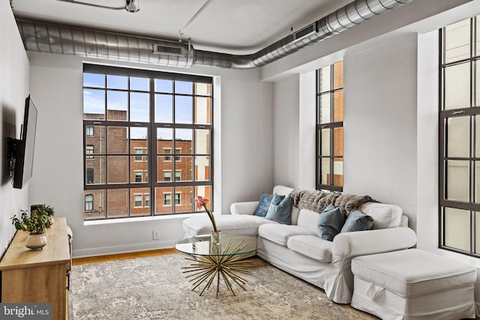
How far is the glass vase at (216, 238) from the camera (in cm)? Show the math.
Edges: (217, 230), (217, 244)
Physical span ≈ 14.9 cm
Span in pixels = 244 − 230 = 14 px
Focal length ≈ 370 px
Distance from the camera = focal length × physical span ÷ span in pixels = 370 × 14.9 ÷ 14 = 393.8 cm
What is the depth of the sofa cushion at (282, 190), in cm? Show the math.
Edges: (273, 188), (292, 190)
Physical span ≈ 31.8 cm
Span in pixels = √((292 − 273)² + (190 − 188)²) = 19 px
Distance from the camera = focal length × physical span ÷ span in pixels = 370 × 31.8 ÷ 19 = 619.3 cm
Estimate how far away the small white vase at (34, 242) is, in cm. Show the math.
Edges: (25, 241), (47, 241)
Physical span ≈ 16.5 cm
Span in pixels = 47 − 25 = 22 px
Distance from the camera = focal length × physical span ÷ span in pixels = 370 × 16.5 ÷ 22 = 277.5 cm
